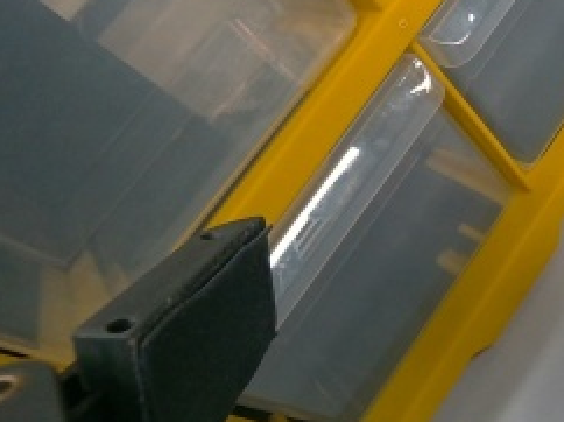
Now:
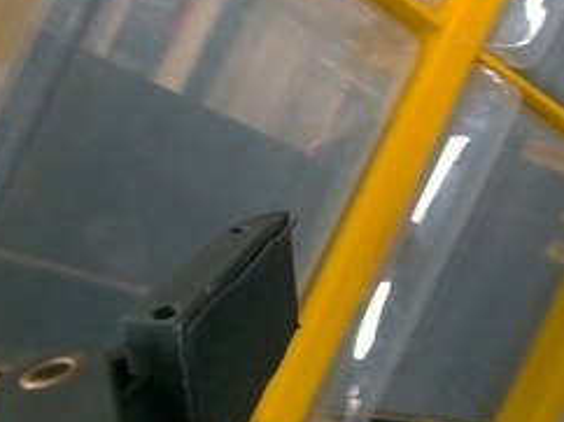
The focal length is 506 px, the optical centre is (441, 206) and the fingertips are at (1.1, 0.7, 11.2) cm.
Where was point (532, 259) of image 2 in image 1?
[422, 265]
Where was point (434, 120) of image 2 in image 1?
[354, 100]
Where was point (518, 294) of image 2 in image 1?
[403, 297]
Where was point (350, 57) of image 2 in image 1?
[277, 21]
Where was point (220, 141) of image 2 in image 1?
[107, 81]
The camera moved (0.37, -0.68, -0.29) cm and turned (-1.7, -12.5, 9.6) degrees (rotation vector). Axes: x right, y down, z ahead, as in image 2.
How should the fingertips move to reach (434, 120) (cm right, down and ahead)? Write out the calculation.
Match in image 1: (354, 100)
Lens distortion: small
Corrected for the turn = (354, 100) rotated by (1.7, 12.5, -9.6) degrees = (447, 93)
Parallax in y = 93 − 120 = -27 px
Pixels from centre = 93 − 206 = -113 px
Depth = (focal length × move down − pixels from centre × move ahead) / parallax = (506 × (-0.68) − (-113) × (-0.29)) / (-27) = (-344.08 − 32.77) / (-27) = -376.85 / (-27) = 14.0 cm
Right of the camera = (x − centre x) × depth / focal length = (434 − 441) × 14.0 / 506 = -0.2 cm
Down from the camera = (y − centre y) × depth / focal length = (120 − 206) × 14.0 / 506 = -2.4 cm
From the fingertips = (right, down, depth) − fingertips = (-0.2, -2.4, 14.0) − (1.1, 0.7, 11.2) = (-1.3, -3.1, 2.8) cm
Between the fingers? no
